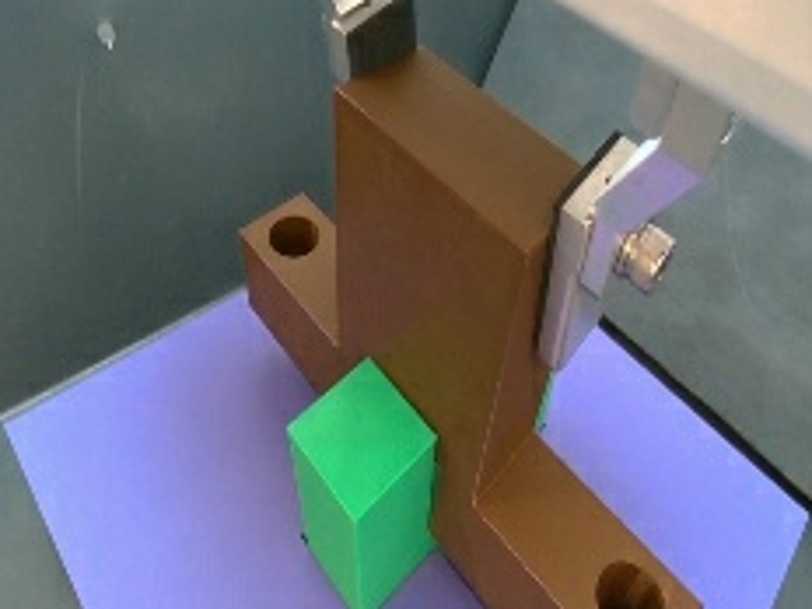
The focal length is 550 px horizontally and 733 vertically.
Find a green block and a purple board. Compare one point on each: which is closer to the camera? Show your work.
Green block: at (365, 460), depth: about 15.0 cm
Purple board: at (159, 481), depth: about 19.6 cm
Compare the depths: 15.0 < 19.6
Closer to the camera: green block
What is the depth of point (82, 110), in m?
0.254
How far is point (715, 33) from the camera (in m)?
0.067
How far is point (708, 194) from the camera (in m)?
0.341
